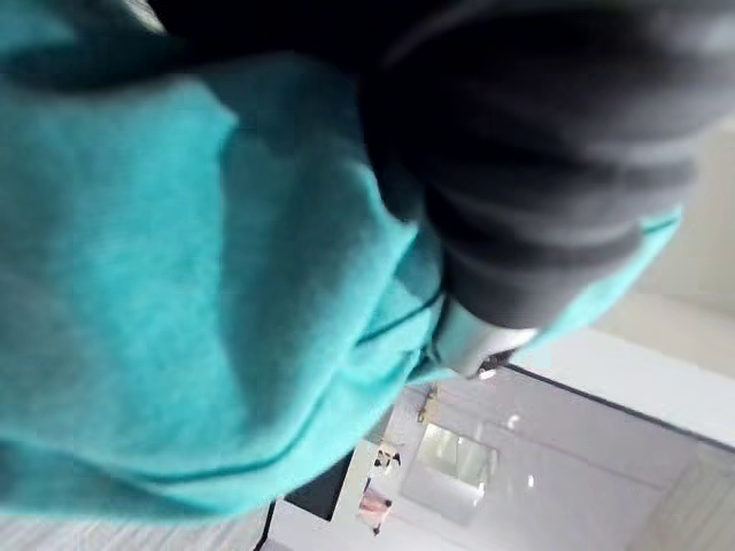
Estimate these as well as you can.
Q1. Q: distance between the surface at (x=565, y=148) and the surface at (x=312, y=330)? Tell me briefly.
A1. I'd say 59 millimetres.

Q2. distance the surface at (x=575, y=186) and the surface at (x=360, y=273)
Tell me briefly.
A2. Approximately 42 millimetres.

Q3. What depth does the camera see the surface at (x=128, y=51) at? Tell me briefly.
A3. It's about 64 millimetres away.

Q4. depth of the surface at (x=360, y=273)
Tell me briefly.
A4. Roughly 68 millimetres.

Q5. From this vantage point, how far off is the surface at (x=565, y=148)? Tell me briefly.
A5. About 59 millimetres from the camera.

